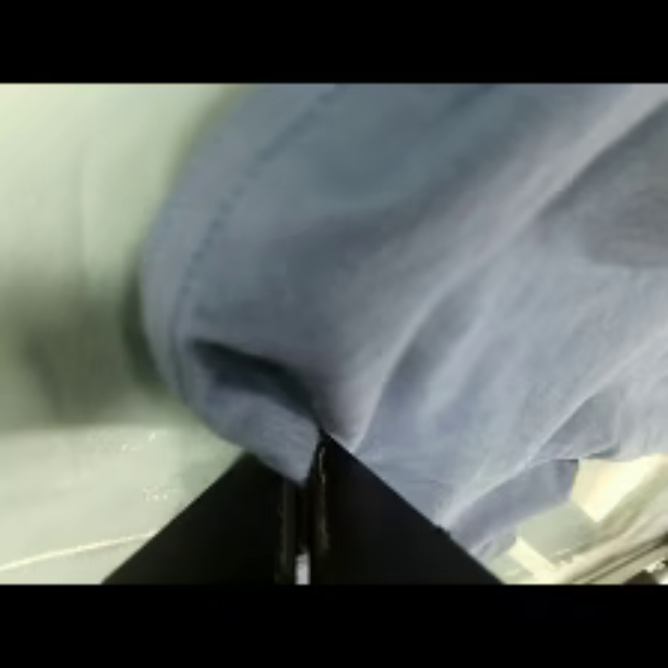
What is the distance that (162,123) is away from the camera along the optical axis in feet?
0.364

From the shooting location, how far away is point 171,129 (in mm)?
113

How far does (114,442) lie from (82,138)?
69mm

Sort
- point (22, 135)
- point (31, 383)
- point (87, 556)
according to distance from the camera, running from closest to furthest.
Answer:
point (22, 135) → point (31, 383) → point (87, 556)

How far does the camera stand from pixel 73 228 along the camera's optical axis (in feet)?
0.373

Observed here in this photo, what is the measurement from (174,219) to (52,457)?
0.185 feet

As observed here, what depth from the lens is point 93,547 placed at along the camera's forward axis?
172 mm

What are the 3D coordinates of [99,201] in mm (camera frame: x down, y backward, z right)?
(-23, -113, -33)

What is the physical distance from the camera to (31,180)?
10.5cm

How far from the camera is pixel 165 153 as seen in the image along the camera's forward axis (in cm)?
11.5

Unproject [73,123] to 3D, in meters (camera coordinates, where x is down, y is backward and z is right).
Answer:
(-0.032, -0.103, -0.034)

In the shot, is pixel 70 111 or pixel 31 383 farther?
pixel 31 383

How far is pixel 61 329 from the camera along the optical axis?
4.90 inches

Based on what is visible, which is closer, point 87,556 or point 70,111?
point 70,111

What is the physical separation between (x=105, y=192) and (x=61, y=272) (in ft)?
0.051

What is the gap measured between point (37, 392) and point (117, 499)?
0.143 feet

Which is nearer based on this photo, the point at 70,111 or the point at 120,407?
the point at 70,111

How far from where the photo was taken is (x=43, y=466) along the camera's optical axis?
5.66 inches

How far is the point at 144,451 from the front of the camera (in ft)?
0.519

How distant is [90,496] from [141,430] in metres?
0.020

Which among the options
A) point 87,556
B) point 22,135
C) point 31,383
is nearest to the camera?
point 22,135

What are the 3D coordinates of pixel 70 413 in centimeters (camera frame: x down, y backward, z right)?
(1.3, -13.8, -4.7)
